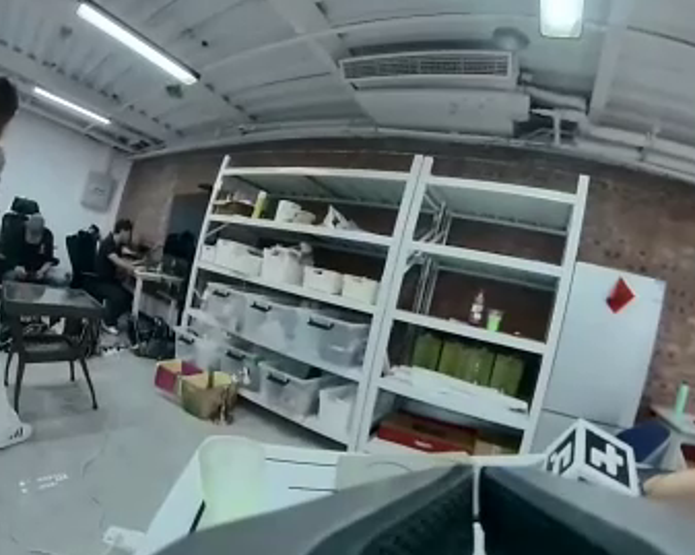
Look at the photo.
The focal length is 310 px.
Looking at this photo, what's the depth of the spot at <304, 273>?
227.4 centimetres
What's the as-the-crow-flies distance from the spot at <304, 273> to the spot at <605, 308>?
192.3 centimetres
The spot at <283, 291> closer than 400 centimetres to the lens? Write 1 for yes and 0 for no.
1
